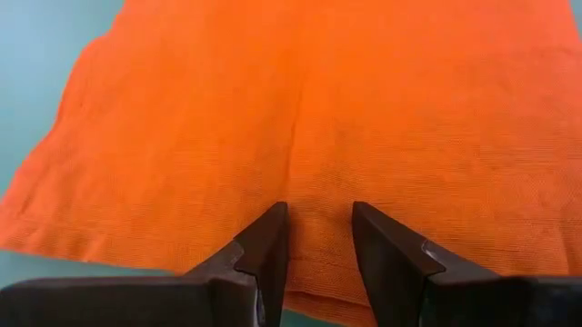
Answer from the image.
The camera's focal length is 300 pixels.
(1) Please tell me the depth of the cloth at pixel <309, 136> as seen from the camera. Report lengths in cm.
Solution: 12.5 cm
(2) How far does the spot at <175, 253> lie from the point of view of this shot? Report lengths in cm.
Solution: 11.4 cm
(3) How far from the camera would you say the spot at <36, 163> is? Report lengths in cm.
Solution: 13.8 cm
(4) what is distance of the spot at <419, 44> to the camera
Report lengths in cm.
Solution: 13.5 cm
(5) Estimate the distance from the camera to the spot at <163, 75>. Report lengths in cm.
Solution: 15.1 cm
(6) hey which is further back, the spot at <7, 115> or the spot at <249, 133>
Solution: the spot at <7, 115>
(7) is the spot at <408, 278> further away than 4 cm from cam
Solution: yep
